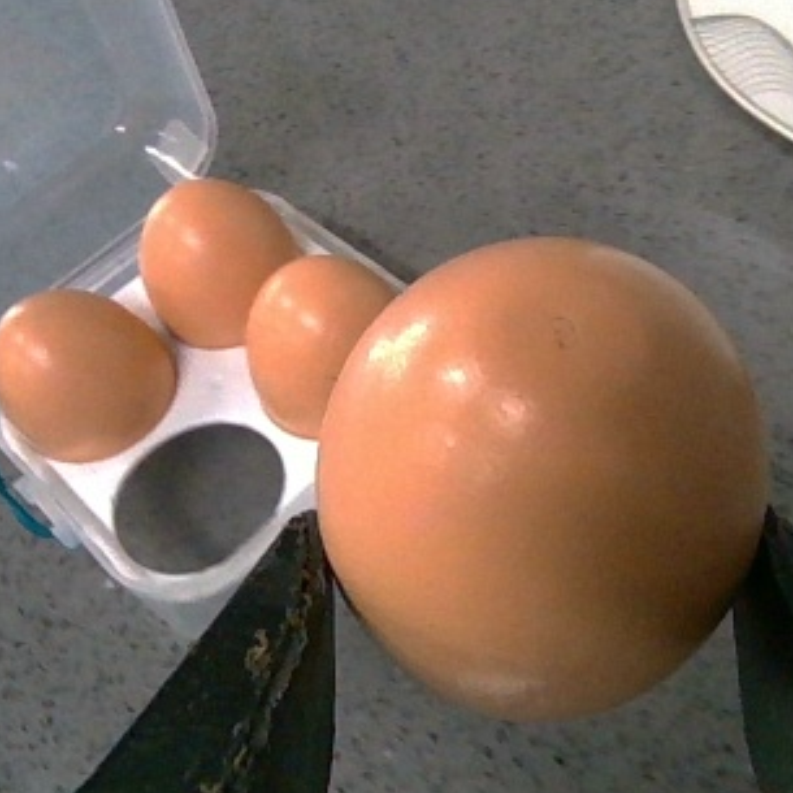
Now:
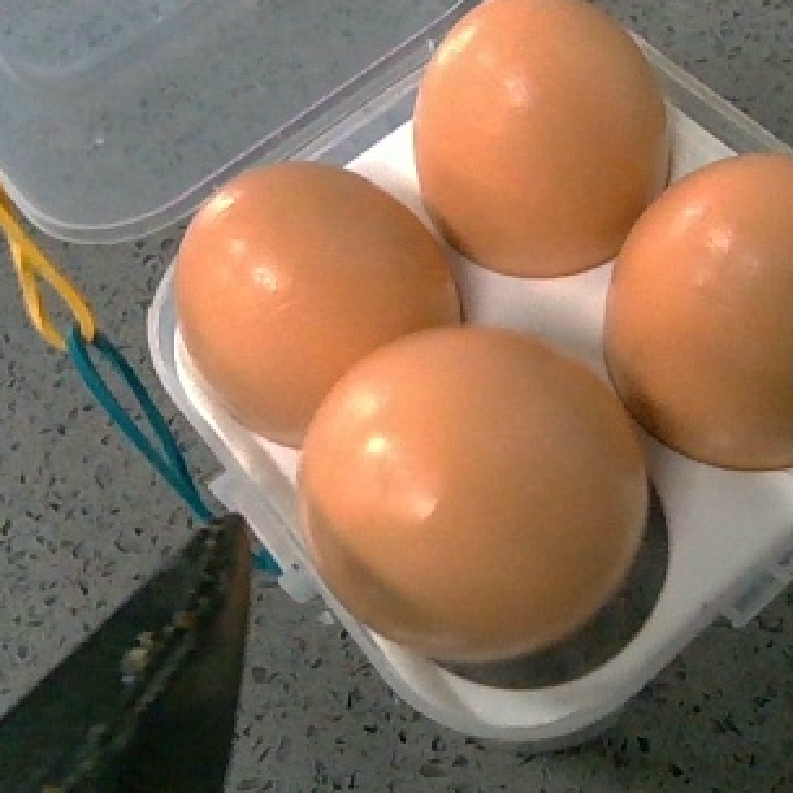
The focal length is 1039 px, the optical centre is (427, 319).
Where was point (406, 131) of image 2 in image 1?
[141, 270]
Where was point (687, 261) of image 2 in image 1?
[271, 317]
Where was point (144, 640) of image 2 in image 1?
on the gripper
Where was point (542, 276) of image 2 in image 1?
[223, 348]
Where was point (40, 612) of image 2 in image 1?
out of view
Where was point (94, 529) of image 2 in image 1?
out of view
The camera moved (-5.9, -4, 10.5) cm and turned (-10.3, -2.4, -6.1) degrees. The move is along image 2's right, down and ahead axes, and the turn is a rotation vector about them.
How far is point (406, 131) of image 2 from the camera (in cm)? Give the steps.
In image 1: (141, 270)
Lens distortion: small
With the camera's turn undone = (141, 270) rotated by (10.3, 2.4, 6.1) degrees = (197, 52)
Disparity in x = 197 - 406 = -209 px
Pixels from centre = 197 - 427 = -230 px
Depth = (focal length × move right - pixels from centre × move ahead) / disparity = (1039 × (-5.9) - (-230) × 10.5) / (-209) = (-6130.1 - (-2415)) / (-209) = -3715.1 / (-209) = 17.8 cm
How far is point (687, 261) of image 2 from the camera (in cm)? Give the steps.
In image 1: (271, 317)
Lens distortion: small
With the camera's turn undone = (271, 317) rotated by (10.3, 2.4, 6.1) degrees = (324, 114)
Disparity in x = 324 - 687 = -363 px
Pixels from centre = 324 - 427 = -103 px
Depth = (focal length × move right - pixels from centre × move ahead) / disparity = (1039 × (-5.9) - (-103) × 10.5) / (-363) = (-6130.1 - (-1081.5)) / (-363) = -5048.6 / (-363) = 13.9 cm
